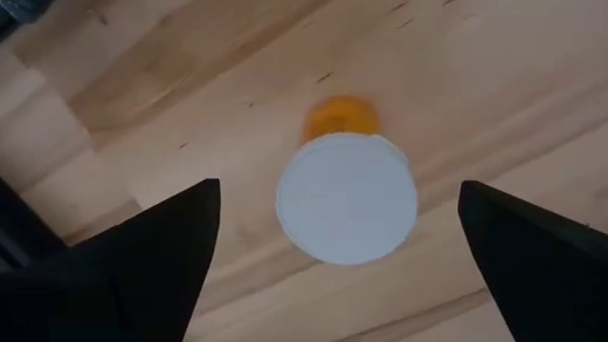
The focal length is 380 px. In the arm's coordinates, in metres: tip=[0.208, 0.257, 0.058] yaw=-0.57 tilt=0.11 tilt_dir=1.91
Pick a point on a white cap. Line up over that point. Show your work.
White cap: pixel (346, 190)
Spot straight below the gripper: (348, 195)
Offset right in the image: about 0.000 m
Offset up in the image: about 0.001 m
Image right, in the arm's axes = (cos(yaw), sin(yaw)) = (cos(-0.57), sin(-0.57)) = (0.842, -0.540)
Image up, in the arm's axes = (-sin(yaw), cos(yaw)) = (0.540, 0.842)
Move = offset right * image right + offset up * image up = 0.000 * (0.842, -0.540) + 0.001 * (0.540, 0.842) = (0.001, 0.001) m
Goal = tip + move = (0.208, 0.257) + (0.001, 0.001) = (0.209, 0.258) m
Distance to move = sqrt(0.001^2 + 0.001^2) = 0.001 m
Already lined up (within 0.02 m)? 0.001 < 0.02, so yes
